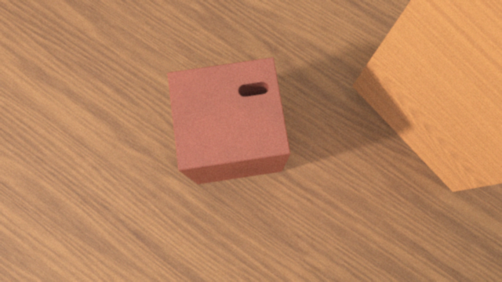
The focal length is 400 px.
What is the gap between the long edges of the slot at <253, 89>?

8 mm

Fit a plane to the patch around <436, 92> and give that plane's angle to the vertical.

0°

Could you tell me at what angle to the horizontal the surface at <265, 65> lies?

0°

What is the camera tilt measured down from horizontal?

78°

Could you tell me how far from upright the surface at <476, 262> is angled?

90°

